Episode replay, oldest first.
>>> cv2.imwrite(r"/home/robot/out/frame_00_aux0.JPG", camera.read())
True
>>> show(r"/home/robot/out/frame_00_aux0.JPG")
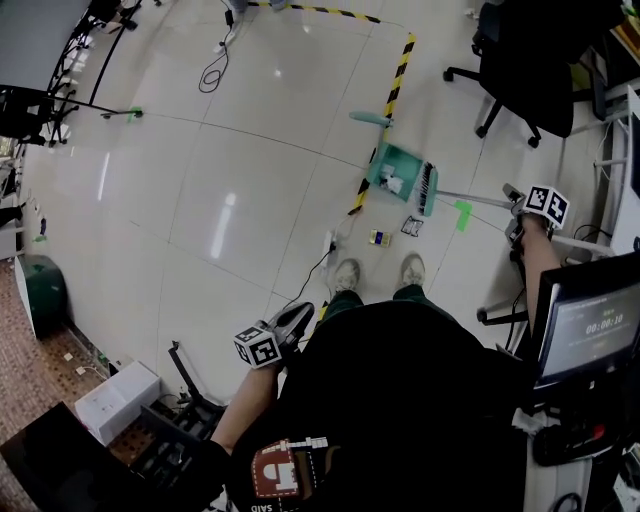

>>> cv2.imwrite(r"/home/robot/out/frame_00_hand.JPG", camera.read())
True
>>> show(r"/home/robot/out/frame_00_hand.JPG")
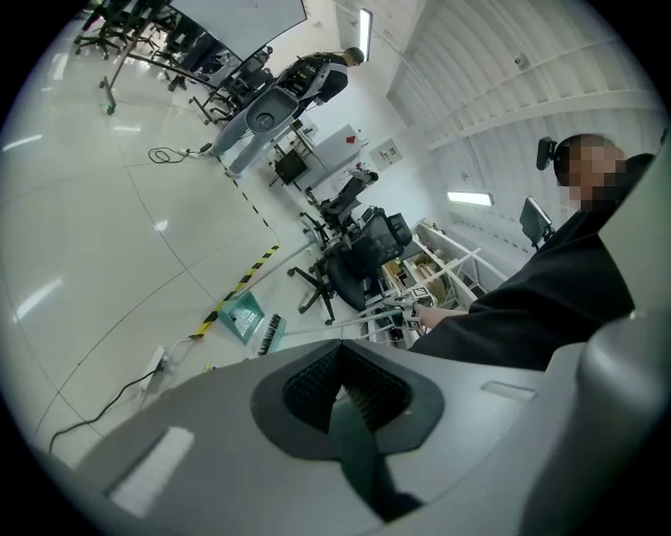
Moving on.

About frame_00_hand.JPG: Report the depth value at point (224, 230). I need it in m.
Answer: Roughly 1.00 m.
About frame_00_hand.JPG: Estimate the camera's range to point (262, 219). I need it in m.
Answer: Roughly 1.49 m.
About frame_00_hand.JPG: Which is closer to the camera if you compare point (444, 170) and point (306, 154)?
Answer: Point (306, 154).
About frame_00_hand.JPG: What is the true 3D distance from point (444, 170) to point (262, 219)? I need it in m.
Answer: Roughly 3.84 m.
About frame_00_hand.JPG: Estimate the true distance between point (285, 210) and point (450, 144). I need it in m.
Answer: Roughly 3.20 m.
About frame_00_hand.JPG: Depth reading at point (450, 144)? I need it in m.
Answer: Roughly 2.17 m.
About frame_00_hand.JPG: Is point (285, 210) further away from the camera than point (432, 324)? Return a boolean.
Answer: True
